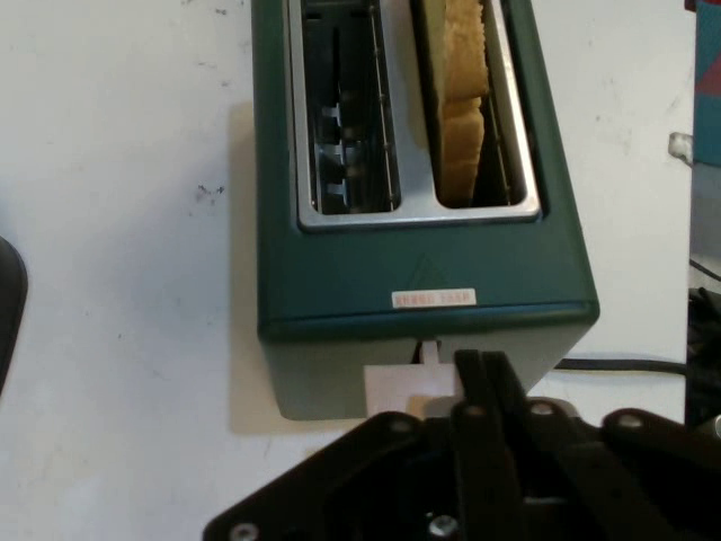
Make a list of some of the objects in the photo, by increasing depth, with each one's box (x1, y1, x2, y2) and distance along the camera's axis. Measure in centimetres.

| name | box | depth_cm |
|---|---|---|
| bread slice | [418, 0, 489, 207] | 23.3 |
| green toaster | [252, 0, 599, 419] | 25.1 |
| black plastic object | [0, 238, 27, 393] | 40.6 |

